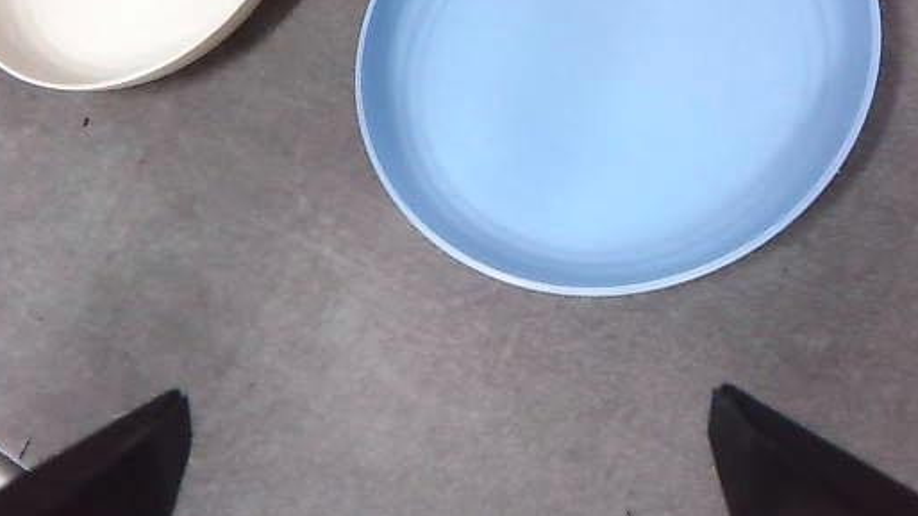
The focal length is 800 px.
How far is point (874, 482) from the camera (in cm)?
9.0
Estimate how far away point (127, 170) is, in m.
0.39
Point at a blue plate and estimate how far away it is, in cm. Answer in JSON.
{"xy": [620, 54], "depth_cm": 33.5}
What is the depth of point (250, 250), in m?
0.36
